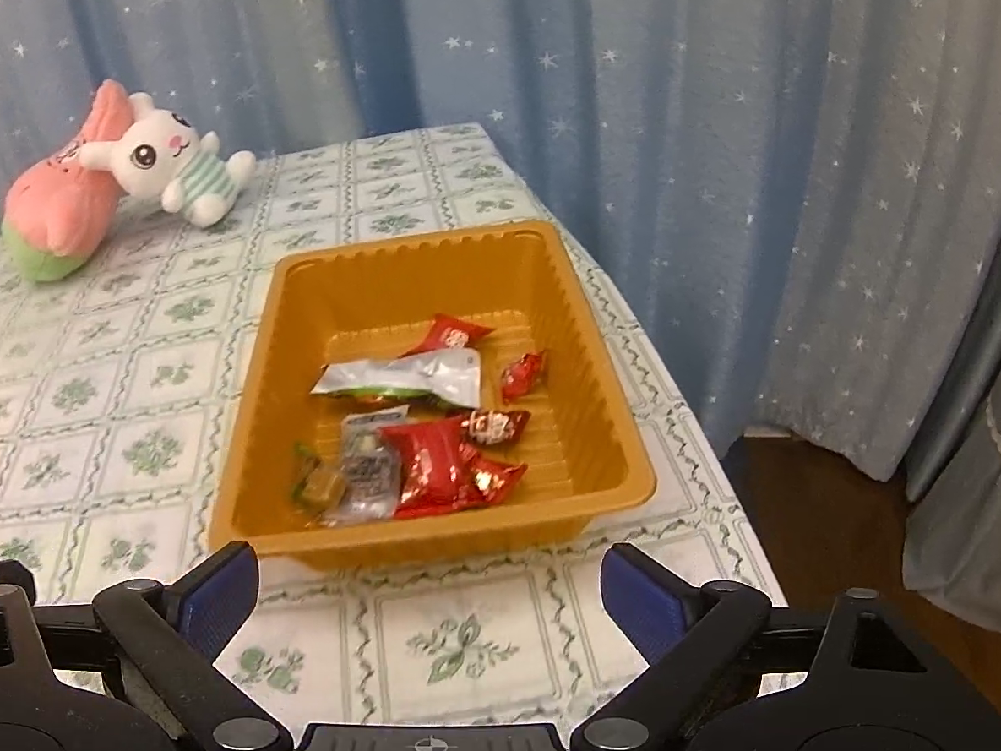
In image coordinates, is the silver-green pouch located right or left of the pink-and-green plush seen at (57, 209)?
right
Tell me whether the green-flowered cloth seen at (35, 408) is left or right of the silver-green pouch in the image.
left
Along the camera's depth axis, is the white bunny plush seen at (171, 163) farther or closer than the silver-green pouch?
farther
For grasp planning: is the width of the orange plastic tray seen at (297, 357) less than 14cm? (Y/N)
N
